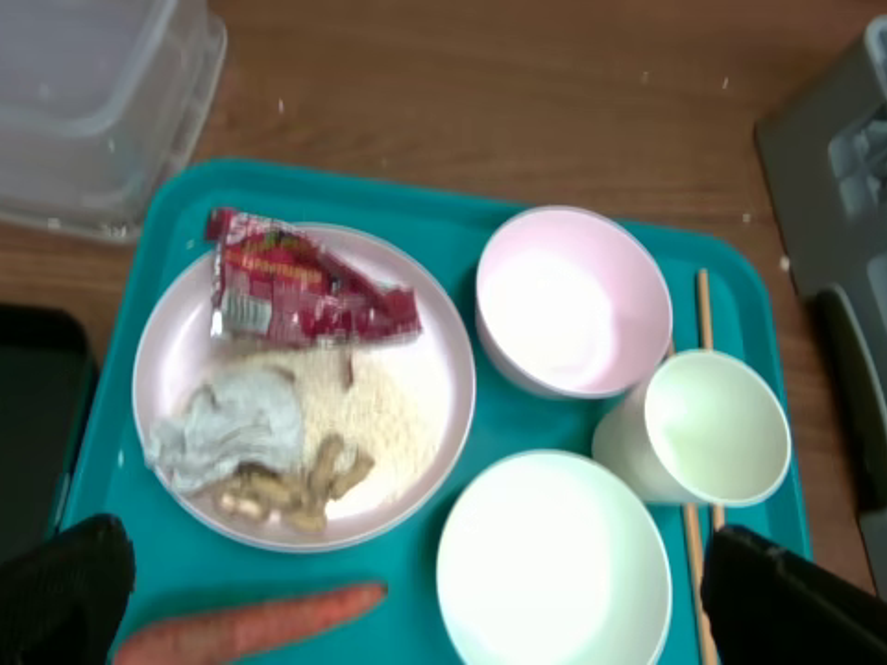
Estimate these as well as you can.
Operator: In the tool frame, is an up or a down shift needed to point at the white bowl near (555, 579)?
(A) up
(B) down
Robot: (B) down
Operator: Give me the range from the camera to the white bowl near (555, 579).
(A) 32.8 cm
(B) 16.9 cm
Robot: (A) 32.8 cm
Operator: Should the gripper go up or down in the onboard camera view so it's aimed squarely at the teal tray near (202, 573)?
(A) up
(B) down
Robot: (B) down
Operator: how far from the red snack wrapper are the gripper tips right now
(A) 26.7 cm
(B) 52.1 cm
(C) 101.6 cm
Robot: (A) 26.7 cm
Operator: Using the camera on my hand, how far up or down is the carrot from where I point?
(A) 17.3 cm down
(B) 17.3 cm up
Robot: (A) 17.3 cm down
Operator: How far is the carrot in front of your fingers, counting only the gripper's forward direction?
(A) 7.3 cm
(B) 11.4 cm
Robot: (B) 11.4 cm
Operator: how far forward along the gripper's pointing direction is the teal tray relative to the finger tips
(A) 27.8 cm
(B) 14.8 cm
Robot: (B) 14.8 cm
